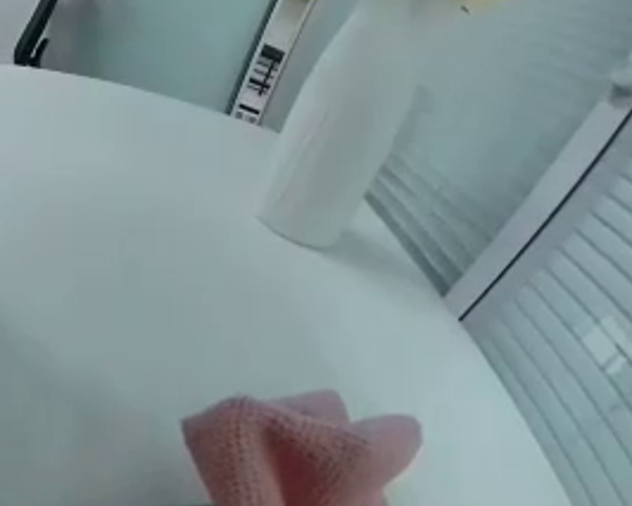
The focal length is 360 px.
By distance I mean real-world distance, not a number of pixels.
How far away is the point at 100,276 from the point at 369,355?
171 millimetres

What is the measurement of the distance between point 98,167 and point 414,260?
0.372m

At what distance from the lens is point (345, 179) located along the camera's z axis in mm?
309

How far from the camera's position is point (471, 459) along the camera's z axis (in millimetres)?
189

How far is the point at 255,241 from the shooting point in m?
0.290

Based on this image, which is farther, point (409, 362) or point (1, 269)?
point (409, 362)

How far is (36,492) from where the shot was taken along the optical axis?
76 mm

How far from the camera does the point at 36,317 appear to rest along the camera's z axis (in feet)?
0.442

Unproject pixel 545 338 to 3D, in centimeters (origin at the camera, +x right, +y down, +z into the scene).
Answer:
(21.4, 6.7, 30.4)

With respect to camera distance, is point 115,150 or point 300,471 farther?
point 115,150

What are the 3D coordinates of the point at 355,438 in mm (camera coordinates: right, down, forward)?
(13, 55, 98)

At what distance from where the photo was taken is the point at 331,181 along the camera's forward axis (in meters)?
0.307

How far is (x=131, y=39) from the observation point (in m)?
1.738

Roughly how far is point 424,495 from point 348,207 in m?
0.236

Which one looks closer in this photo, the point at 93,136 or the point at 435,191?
the point at 93,136

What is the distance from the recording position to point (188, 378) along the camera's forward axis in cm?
14.7

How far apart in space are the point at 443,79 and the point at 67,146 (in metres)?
0.502
